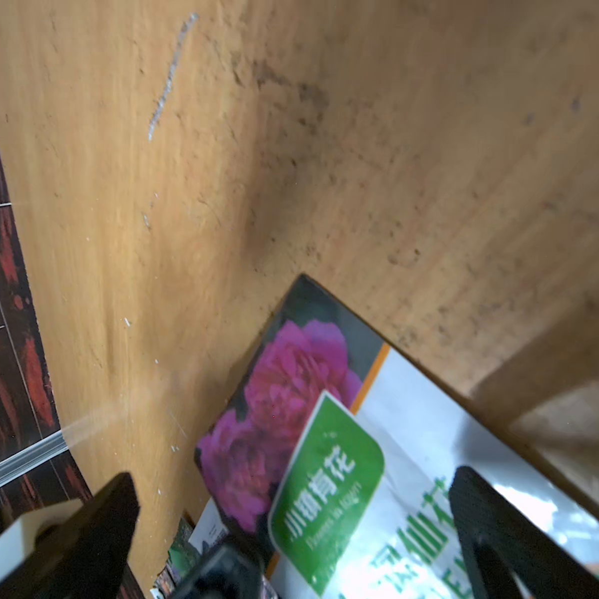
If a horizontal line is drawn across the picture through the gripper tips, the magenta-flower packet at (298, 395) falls above it.
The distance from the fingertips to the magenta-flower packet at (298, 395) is 47 mm.
